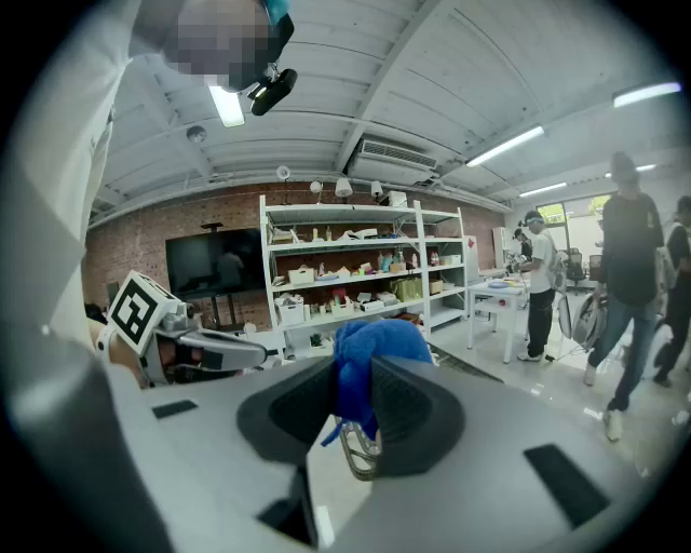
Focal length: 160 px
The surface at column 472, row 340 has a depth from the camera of one hundred sixty-nine centimetres.
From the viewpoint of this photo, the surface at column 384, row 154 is one hundred eighty-nine centimetres away.
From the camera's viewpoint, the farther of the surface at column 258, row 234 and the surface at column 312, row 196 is the surface at column 312, row 196.
